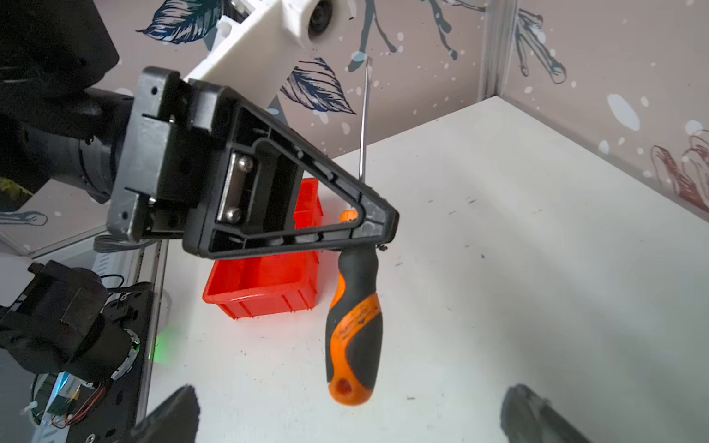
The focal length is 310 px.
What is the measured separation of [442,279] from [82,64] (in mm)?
375

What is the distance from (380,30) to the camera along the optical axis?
57.6 cm

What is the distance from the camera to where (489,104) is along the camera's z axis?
2.124ft

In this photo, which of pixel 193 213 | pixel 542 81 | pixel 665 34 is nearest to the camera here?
pixel 193 213

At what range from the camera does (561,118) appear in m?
0.580

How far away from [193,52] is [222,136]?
1.619 feet

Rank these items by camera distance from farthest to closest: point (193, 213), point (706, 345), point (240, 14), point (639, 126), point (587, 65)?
point (587, 65) → point (639, 126) → point (706, 345) → point (240, 14) → point (193, 213)

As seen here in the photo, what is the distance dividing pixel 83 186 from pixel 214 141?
0.093m

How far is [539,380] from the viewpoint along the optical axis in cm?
30.5

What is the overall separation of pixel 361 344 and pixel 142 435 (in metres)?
0.078

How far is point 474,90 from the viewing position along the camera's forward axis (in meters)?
0.716

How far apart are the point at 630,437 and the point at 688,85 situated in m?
0.405

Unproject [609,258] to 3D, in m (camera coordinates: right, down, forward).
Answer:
(0.307, 0.041, 0.374)

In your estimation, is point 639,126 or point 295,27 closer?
point 295,27

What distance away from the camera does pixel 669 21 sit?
0.394 metres

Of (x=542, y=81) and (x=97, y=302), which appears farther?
(x=542, y=81)

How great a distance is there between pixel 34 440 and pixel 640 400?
0.639 meters

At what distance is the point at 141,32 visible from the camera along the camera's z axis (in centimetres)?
47.5

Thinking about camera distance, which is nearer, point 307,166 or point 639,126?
point 307,166

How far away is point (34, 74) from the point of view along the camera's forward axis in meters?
0.135

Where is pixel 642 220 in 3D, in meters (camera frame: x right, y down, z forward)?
(0.370, -0.001, 0.400)

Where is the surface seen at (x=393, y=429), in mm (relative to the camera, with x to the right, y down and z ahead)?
(38, 188, 300)

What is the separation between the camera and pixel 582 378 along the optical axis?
29.9cm
